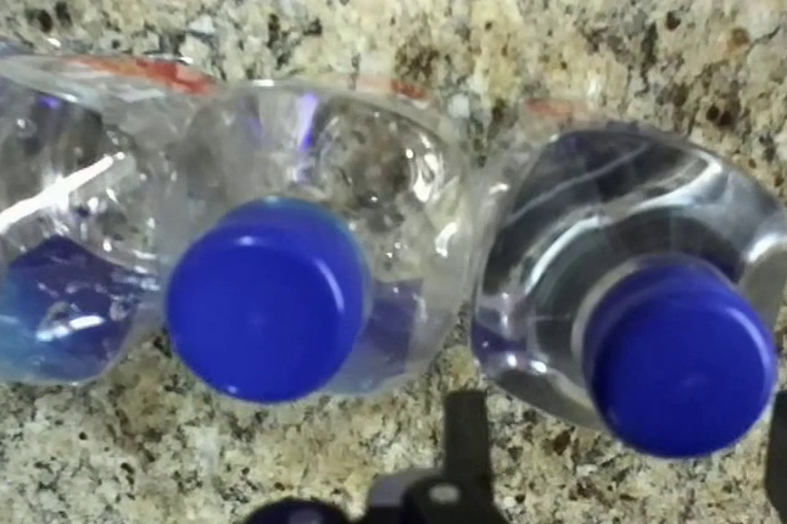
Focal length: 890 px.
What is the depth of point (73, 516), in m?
0.351
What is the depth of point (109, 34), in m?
0.294
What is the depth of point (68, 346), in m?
0.184
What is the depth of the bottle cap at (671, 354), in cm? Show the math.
Physical size ≈ 3.2 cm
Edges: (620, 282), (733, 441)
Size in the image = √((733 − 620)² + (441 − 282)²) = 195 px
Depth = focal length × physical size ÷ size in the image = 890 × 3.2 ÷ 195 = 14.6 cm
